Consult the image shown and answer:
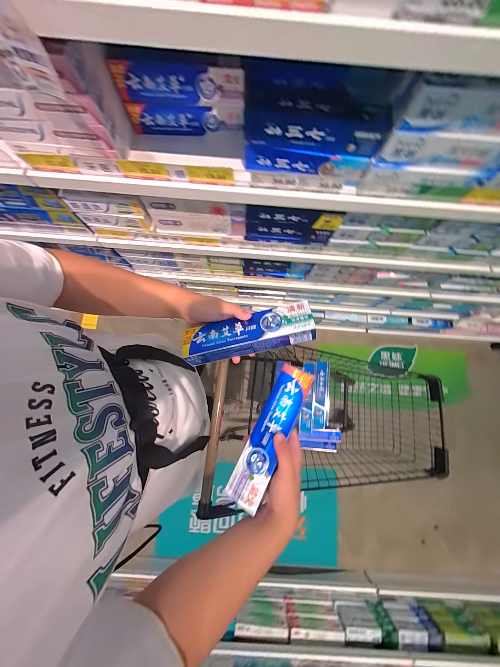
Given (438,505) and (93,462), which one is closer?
(93,462)

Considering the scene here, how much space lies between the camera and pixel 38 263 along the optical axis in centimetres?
30.9

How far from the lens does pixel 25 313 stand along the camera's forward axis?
9.62 inches

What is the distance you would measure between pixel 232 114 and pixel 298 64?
20.8cm

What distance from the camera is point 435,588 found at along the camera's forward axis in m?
1.13

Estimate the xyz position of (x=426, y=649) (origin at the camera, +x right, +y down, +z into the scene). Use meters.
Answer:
(0.714, 1.282, 0.901)

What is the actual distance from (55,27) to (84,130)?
0.510 feet

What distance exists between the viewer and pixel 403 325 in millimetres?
1256

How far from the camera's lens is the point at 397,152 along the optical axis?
379 millimetres

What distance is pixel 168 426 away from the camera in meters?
0.34

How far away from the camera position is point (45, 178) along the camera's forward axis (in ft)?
1.48

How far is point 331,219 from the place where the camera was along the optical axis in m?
0.53

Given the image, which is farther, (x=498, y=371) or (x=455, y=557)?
(x=498, y=371)

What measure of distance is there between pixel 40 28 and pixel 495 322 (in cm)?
178.5

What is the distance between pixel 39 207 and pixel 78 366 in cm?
57.8

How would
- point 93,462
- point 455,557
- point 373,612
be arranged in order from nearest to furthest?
point 93,462
point 373,612
point 455,557

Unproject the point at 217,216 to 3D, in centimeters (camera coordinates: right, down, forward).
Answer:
(-8.1, -29.4, 55.8)

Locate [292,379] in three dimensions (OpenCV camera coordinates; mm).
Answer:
(73, 78, 380)

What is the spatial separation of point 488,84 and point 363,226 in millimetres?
285

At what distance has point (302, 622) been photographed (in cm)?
96.4

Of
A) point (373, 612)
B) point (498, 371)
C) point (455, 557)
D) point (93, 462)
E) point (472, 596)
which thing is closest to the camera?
point (93, 462)

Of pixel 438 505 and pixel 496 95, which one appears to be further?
pixel 438 505

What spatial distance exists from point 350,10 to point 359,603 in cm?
184.6
